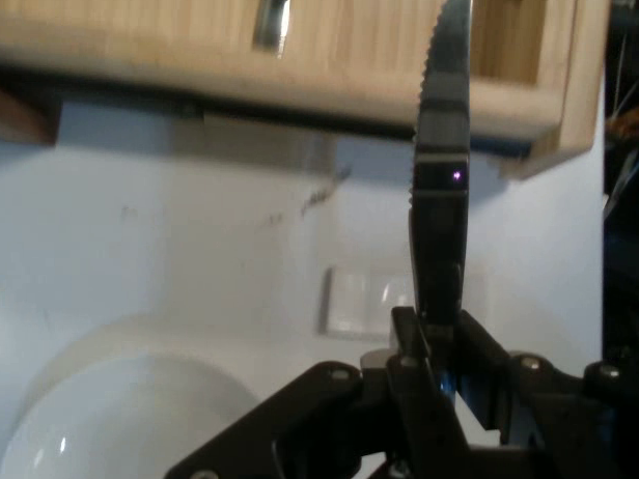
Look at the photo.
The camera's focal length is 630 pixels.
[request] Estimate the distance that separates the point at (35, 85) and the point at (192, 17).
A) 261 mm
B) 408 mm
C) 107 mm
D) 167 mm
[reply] C
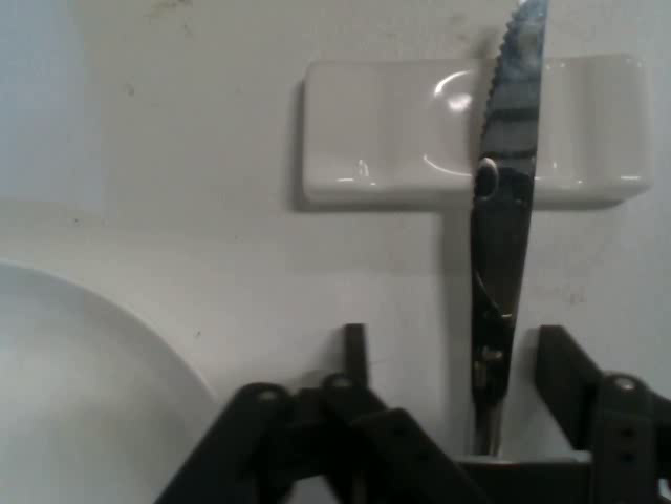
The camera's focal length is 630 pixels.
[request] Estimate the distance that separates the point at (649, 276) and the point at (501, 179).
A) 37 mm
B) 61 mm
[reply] B
